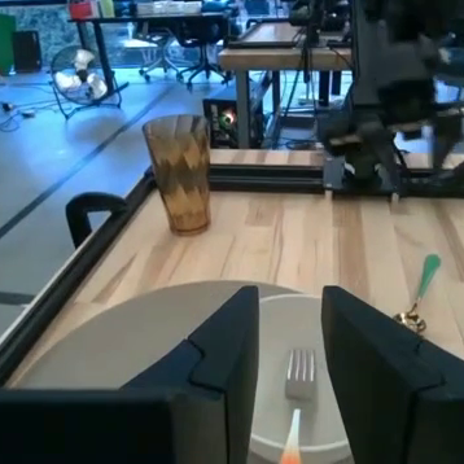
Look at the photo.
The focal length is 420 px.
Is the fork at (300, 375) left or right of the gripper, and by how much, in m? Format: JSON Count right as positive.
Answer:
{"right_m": 0.032}
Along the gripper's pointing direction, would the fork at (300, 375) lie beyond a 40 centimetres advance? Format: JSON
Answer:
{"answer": false}
